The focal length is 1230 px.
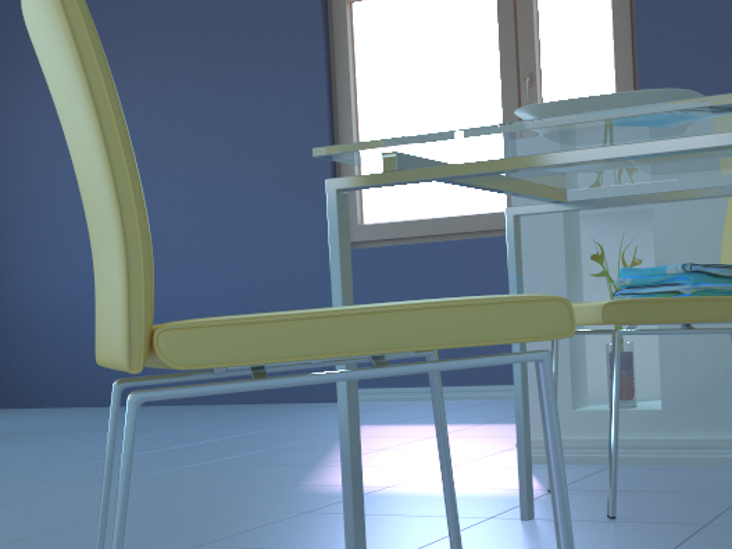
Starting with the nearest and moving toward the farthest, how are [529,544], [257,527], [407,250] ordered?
[529,544]
[257,527]
[407,250]

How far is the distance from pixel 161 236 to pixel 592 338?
341cm

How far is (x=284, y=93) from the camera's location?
5.92 metres

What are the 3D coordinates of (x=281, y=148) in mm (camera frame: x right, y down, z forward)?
(-403, -598, 5925)

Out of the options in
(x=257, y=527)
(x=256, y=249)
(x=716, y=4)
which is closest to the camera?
(x=257, y=527)

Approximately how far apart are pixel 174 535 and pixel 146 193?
14.0ft

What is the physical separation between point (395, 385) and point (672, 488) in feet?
10.5

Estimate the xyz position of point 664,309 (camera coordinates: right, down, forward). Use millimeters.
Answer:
(520, 61, 2142)

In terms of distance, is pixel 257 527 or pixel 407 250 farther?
pixel 407 250

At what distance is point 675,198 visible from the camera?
2036 millimetres

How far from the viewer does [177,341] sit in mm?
1069

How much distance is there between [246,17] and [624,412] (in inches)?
146

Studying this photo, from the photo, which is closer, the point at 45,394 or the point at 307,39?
the point at 307,39

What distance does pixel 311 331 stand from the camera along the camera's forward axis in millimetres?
1092

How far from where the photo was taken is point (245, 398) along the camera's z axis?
601 cm

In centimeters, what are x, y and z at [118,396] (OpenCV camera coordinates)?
(-28, 14, 138)

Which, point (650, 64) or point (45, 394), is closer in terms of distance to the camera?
point (650, 64)

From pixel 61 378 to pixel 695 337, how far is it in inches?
176

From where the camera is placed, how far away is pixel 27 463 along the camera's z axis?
12.0 feet

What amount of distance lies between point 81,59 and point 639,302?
4.29ft

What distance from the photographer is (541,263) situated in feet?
9.78

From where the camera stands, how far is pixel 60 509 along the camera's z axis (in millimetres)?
2615

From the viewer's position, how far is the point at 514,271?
7.11ft
